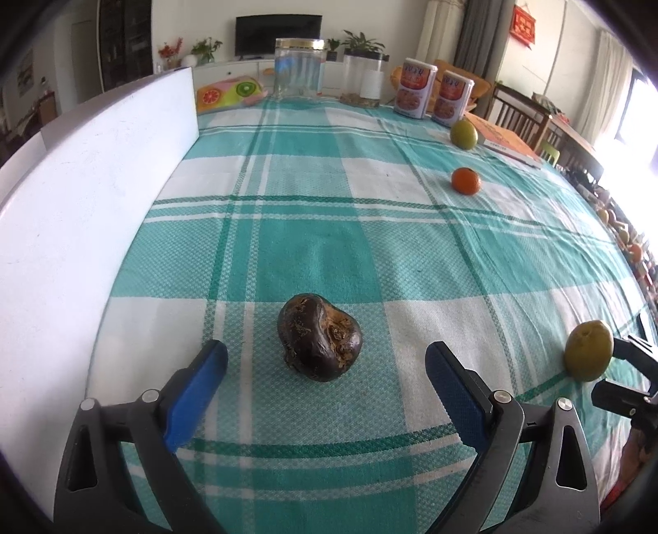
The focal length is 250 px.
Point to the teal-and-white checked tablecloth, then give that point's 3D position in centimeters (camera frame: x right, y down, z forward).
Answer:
(329, 246), at (0.2, -1.7, 17.0)

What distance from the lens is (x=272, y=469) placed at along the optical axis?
87 millimetres

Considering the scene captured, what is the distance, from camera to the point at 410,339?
0.134 meters

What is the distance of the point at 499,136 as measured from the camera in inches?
15.72

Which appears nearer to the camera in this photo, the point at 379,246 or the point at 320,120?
the point at 379,246

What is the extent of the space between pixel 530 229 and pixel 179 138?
41.6 centimetres

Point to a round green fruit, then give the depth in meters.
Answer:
[464, 135], 0.326 meters

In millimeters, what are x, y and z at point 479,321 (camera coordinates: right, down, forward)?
(102, 33, 145)

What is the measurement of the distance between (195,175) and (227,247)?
11.2cm

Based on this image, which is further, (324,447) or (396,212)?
(396,212)

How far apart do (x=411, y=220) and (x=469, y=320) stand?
0.095 m

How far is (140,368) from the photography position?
0.103 metres

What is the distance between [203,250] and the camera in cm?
15.7

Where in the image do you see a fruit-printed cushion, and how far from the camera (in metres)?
(229, 91), 0.324 metres

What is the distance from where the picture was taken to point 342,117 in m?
0.342

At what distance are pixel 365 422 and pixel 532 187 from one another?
1.477 ft

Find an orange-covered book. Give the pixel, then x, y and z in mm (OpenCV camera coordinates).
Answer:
[503, 139], at (389, -290, 398)

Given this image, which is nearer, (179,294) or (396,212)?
(179,294)

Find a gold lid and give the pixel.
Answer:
(300,44)

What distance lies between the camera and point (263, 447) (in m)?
0.093

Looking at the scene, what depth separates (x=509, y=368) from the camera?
0.124 m

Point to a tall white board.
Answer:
(82, 212)

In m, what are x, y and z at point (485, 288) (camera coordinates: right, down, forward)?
(0.118, 0.012, 0.162)
